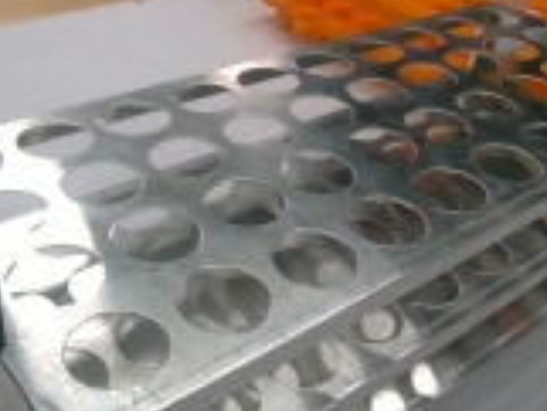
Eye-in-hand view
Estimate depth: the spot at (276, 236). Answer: 16.1cm.
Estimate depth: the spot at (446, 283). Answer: 18.2cm.
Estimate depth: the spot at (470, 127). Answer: 21.0cm.
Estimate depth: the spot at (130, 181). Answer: 17.3cm.
